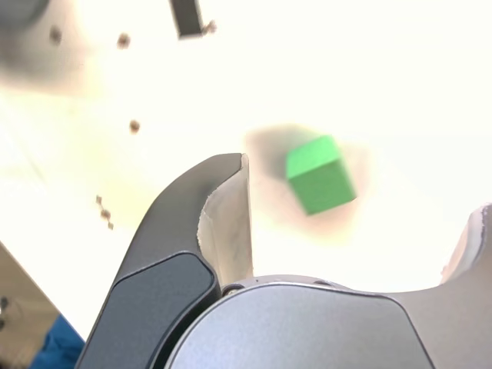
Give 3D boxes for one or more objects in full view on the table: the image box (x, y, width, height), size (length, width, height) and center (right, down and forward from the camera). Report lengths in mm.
- green cube: [286, 136, 70, 78], [41, 40, 41], [58, -10, 238] mm

